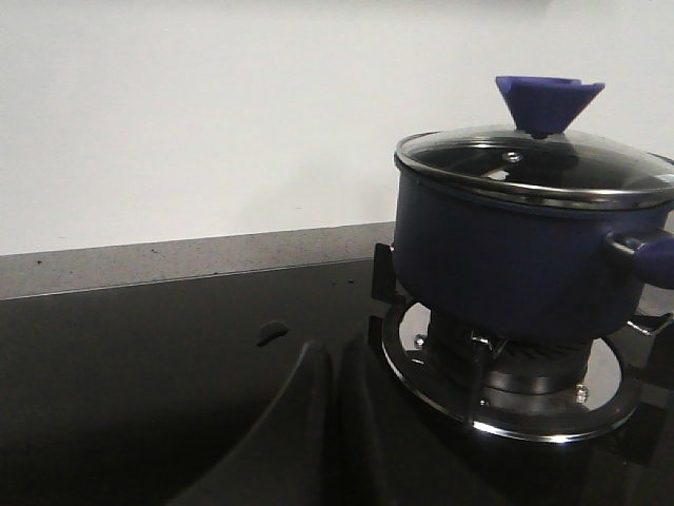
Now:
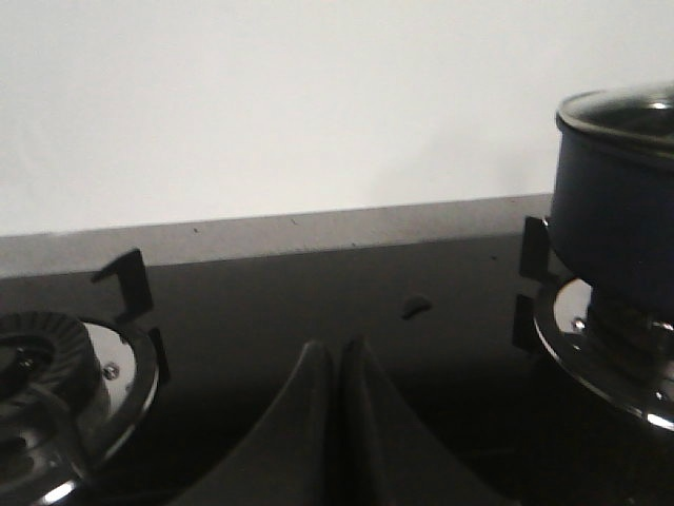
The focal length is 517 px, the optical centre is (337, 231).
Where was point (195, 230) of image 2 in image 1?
[39, 262]
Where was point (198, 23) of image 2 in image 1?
[42, 42]
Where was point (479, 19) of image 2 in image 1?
[335, 58]
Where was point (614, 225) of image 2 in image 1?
[436, 249]
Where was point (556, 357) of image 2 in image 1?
[399, 375]
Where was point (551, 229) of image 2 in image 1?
[394, 255]
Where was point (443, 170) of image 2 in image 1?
[308, 198]
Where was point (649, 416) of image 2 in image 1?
[474, 424]
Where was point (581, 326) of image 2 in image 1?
[422, 343]
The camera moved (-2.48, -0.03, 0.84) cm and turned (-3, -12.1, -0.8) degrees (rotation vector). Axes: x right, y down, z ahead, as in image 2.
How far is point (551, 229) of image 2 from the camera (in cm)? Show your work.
Same point in image 1: (394, 255)
Lens distortion: small
Without the rotation = (394, 255) rotated by (3, 12.1, 0.8) degrees = (509, 230)
Disparity in x = 509 - 551 = -42 px
Pixels from centre = 509 - 337 = 172 px
Depth = (focal length * move right - pixels from centre * move ahead) / disparity = (517 * (-2.48) - 172 * 0.84) / (-42) = (-1282.16 - 144.48) / (-42) = -1426.64 / (-42) = 34.0 cm
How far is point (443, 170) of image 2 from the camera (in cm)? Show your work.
Same point in image 1: (308, 198)
Lens distortion: small
Without the rotation = (308, 198) rotated by (3, 12.1, 0.8) degrees = (419, 170)
Disparity in x = 419 - 443 = -24 px
Pixels from centre = 419 - 337 = 82 px
Depth = (focal length * move right - pixels from centre * move ahead) / disparity = (517 * (-2.48) - 82 * 0.84) / (-24) = (-1282.16 - 68.88) / (-24) = -1351.04 / (-24) = 56.3 cm
